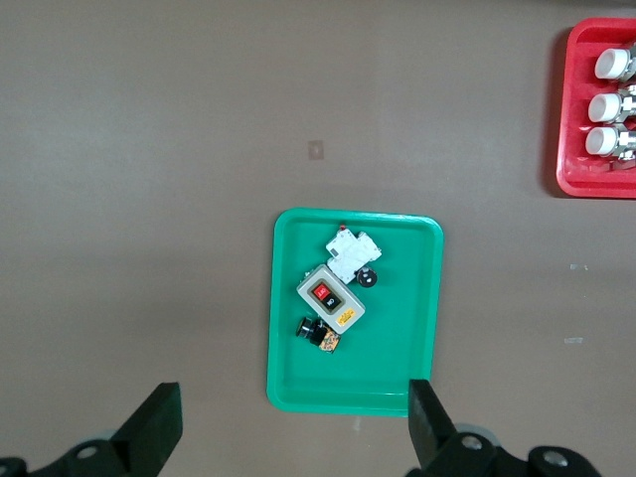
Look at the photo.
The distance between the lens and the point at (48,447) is 0.66 m.
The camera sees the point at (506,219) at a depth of 0.62 m.
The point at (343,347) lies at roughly 0.64 m from the camera.
